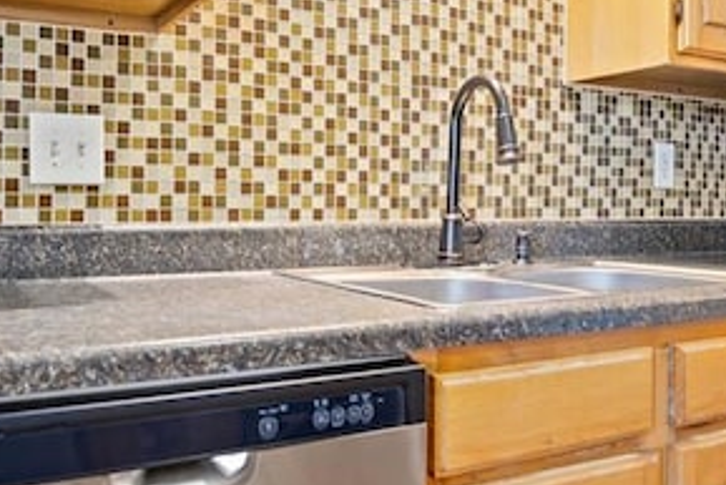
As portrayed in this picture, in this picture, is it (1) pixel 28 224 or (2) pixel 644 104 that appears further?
(2) pixel 644 104

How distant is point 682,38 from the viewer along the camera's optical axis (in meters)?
1.85

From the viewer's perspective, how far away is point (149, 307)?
3.48 ft

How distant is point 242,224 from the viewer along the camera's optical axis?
5.12ft

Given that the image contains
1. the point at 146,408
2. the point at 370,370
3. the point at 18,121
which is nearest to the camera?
the point at 146,408

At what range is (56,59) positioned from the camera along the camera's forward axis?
136cm

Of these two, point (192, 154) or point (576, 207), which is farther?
point (576, 207)

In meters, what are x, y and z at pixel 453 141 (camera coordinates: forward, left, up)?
(1.72, -0.18, 0.21)

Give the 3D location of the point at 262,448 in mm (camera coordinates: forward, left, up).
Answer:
(891, 112, -223)

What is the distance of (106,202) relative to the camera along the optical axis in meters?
1.42

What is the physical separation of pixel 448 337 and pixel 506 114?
0.66 m

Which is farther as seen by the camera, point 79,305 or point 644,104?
point 644,104

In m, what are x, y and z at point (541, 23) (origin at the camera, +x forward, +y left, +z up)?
(2.01, -0.43, 0.54)

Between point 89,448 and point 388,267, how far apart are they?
38.8 inches

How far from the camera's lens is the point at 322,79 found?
5.46 feet

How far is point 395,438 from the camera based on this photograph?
100cm

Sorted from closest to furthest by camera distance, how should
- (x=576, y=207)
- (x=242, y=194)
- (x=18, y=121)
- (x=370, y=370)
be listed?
(x=370, y=370) → (x=18, y=121) → (x=242, y=194) → (x=576, y=207)

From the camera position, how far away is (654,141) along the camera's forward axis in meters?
2.26

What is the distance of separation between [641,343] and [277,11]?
90cm

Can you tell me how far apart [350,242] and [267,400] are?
799 millimetres

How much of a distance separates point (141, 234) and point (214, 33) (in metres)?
0.41

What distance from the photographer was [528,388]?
113cm

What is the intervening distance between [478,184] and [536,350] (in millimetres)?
794
